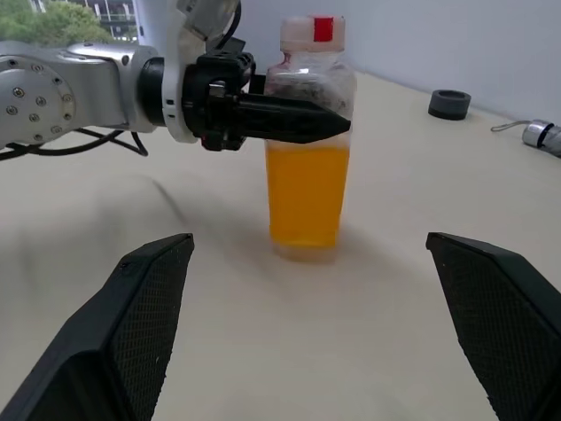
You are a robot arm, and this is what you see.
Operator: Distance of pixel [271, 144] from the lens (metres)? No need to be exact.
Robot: Around 0.25 metres
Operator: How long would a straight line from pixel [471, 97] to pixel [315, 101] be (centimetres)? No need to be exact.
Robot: Around 57 centimetres
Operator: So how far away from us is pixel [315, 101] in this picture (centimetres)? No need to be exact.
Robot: Around 23 centimetres
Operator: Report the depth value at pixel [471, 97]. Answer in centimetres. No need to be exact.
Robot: Around 67 centimetres
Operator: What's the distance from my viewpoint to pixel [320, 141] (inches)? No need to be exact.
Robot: Around 9 inches
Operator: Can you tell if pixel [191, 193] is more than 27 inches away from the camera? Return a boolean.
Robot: False
